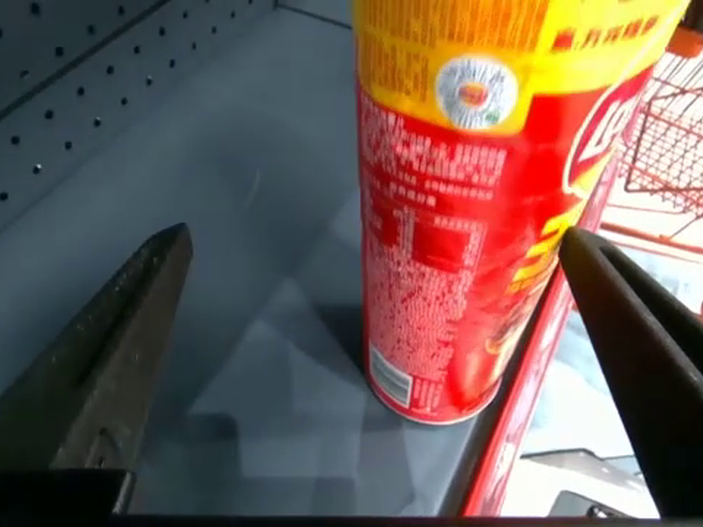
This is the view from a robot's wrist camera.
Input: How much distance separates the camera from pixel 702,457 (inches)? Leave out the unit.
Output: 3.0
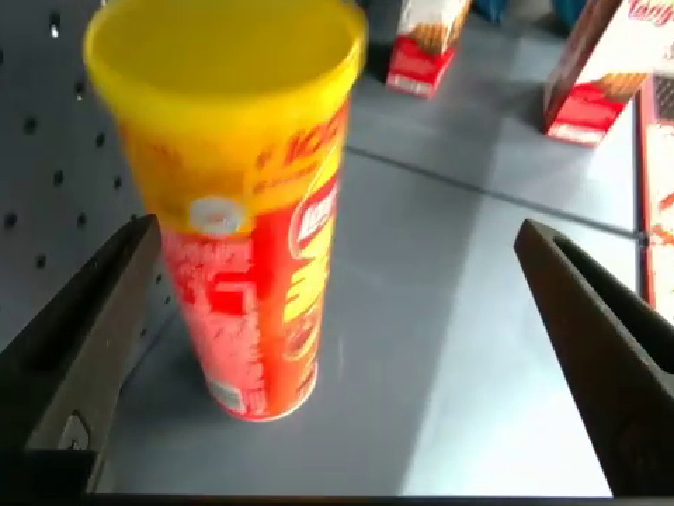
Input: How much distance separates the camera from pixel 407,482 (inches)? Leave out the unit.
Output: 9.5
